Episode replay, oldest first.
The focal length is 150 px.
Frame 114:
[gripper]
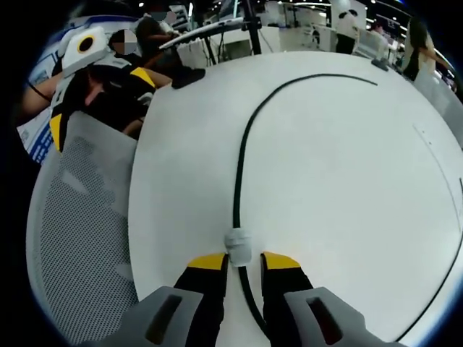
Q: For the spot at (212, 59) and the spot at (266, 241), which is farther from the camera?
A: The spot at (212, 59)
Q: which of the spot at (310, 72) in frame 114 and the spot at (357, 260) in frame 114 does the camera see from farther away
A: The spot at (310, 72) in frame 114
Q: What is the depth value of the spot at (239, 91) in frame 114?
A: 26.5 cm
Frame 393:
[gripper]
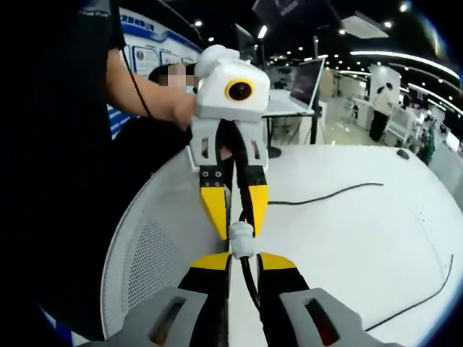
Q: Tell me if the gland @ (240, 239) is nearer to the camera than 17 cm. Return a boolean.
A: True
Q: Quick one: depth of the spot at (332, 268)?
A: 20.7 cm
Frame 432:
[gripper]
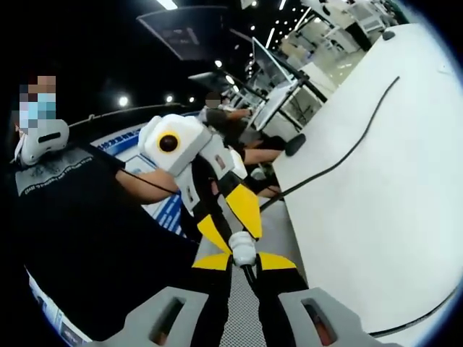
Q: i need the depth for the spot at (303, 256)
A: 23.2 cm
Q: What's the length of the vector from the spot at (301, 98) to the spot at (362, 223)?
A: 218.8 cm
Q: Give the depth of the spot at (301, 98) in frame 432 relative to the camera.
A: 183.0 cm
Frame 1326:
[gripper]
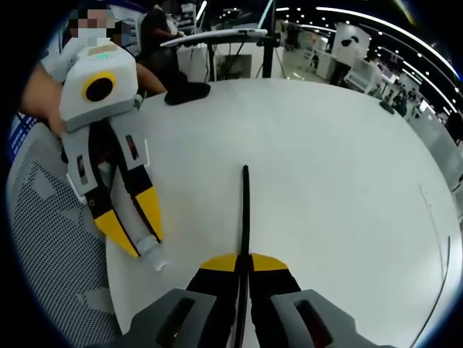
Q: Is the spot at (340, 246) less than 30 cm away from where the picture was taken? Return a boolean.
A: True
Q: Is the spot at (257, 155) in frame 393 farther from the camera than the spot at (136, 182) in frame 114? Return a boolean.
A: False
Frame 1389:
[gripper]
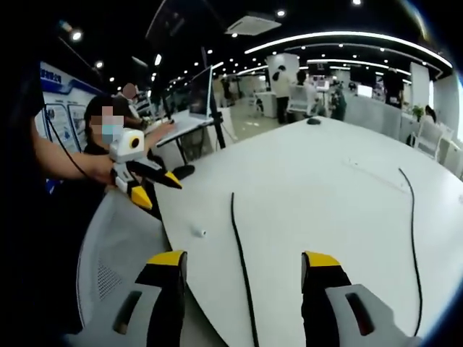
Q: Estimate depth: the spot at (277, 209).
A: 34.4 cm
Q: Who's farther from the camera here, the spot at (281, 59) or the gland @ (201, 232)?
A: The spot at (281, 59)
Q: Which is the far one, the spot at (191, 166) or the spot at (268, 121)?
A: The spot at (268, 121)
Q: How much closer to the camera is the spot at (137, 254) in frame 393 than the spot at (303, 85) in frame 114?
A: 8.7 cm
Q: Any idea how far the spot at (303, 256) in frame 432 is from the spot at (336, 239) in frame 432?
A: 6.8 cm
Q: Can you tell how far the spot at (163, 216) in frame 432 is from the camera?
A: 145.4 cm
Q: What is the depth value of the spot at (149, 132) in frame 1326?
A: 22.0 cm
